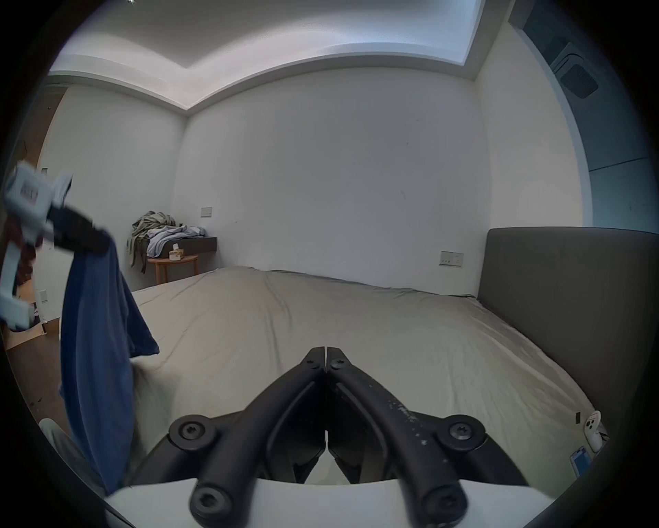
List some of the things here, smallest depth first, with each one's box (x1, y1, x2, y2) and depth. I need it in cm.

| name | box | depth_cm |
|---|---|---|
| beige bed sheet | [130, 267, 593, 497] | 55.9 |
| wooden stool | [148, 255, 198, 285] | 106.5 |
| white wall socket | [440, 251, 464, 267] | 117.8 |

